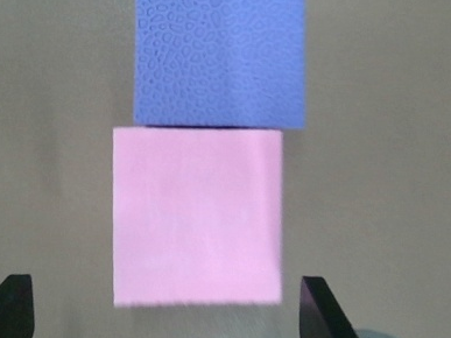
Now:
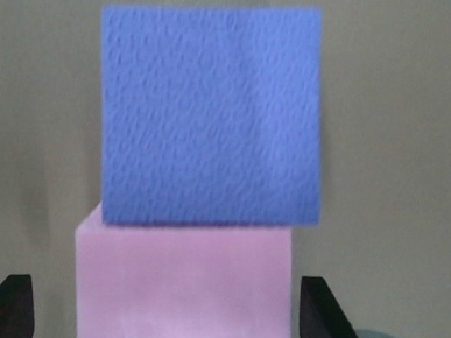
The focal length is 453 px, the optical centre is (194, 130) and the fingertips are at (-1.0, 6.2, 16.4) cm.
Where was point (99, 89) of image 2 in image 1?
[131, 23]
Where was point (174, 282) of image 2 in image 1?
[190, 172]
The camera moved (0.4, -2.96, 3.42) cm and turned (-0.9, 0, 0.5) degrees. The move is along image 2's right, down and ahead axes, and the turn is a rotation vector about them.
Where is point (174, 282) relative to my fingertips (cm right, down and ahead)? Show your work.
Same point in image 1: (190, 172)
Lens distortion: small
Without the rotation = (190, 172) rotated by (0.9, 0, -0.5) degrees = (190, 165)
Disparity in y = 165 - 282 = -117 px
Pixels from centre = 165 - 130 = 35 px
Depth = (focal length × move down - pixels from centre × move ahead) / disparity = (453 × (-2.96) - 35 × 3.42) / (-117) = (-1340.88 - 119.7) / (-117) = -1460.58 / (-117) = 12.5 cm
Right of the camera = (x - centre x) × depth / focal length = (174 - 194) × 12.5 / 453 = -0.6 cm
Down from the camera = (y - centre y) × depth / focal length = (282 - 130) × 12.5 / 453 = 4.2 cm
From the fingertips = (right, down, depth) - fingertips = (-0.6, 4.2, 12.5) - (-1.0, 6.2, 16.4) = (0.4, -2.0, -3.9) cm
Between the fingers? no
